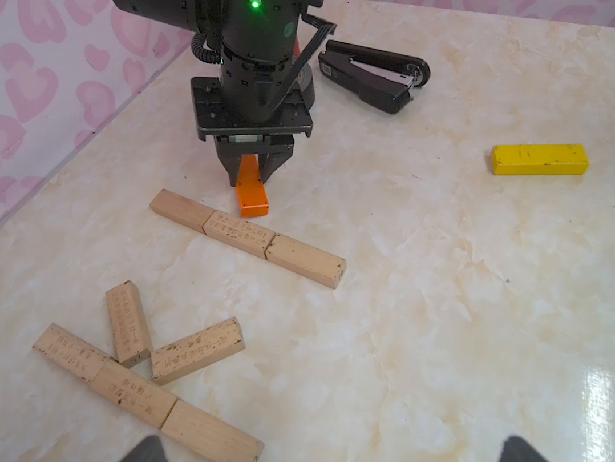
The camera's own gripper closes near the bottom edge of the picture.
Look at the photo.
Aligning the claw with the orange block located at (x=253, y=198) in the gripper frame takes 0.08 m left and 0.06 m down.
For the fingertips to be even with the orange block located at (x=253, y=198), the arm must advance 0.31 m.
